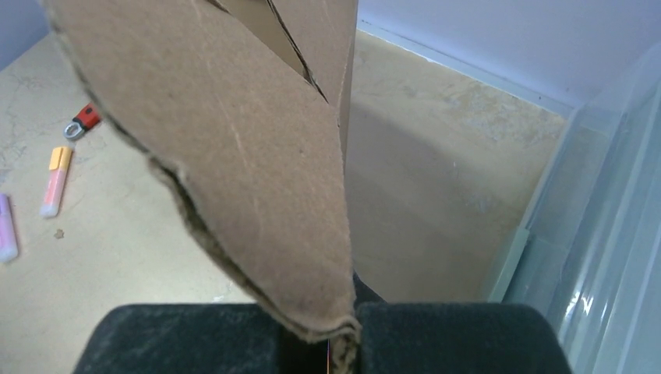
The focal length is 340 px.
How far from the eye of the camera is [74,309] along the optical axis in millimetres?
439

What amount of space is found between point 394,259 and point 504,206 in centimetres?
15.5

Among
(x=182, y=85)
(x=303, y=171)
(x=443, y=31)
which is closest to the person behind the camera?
(x=182, y=85)

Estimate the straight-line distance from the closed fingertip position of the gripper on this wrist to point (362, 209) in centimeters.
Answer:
29.8

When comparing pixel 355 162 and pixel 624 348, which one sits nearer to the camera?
pixel 624 348

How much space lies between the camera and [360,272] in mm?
413

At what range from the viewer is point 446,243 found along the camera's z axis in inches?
16.29

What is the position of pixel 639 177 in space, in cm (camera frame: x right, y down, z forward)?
(19.3, -0.9, 21.3)

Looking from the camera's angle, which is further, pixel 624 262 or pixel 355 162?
pixel 355 162

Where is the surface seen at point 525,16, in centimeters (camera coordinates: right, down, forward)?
(24.2, -22.4, 42.9)

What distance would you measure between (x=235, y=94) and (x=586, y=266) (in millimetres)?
219

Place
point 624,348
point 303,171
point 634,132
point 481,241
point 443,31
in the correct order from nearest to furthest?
point 303,171, point 624,348, point 634,132, point 481,241, point 443,31

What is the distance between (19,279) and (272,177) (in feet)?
1.96

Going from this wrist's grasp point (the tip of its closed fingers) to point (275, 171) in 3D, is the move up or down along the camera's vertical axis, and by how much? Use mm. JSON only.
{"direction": "up", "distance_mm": 31}

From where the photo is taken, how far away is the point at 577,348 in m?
0.18

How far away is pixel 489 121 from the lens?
474 millimetres

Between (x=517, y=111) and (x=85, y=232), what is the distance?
64.1 centimetres

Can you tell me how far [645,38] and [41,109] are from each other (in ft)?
2.94

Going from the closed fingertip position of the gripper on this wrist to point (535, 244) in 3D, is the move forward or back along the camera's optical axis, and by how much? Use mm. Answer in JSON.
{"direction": "forward", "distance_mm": 120}

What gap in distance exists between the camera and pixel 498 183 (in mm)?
436

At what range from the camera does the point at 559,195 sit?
11.64 inches

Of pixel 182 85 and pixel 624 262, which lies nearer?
pixel 182 85

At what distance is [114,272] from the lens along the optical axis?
453 mm

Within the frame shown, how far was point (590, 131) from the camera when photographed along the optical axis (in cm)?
31.8

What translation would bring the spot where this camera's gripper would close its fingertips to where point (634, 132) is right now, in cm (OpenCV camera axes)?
(21.8, -6.9, 9.5)

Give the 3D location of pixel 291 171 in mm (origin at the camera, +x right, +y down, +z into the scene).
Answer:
(-11, -5, 80)

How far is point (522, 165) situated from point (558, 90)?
13.5 cm
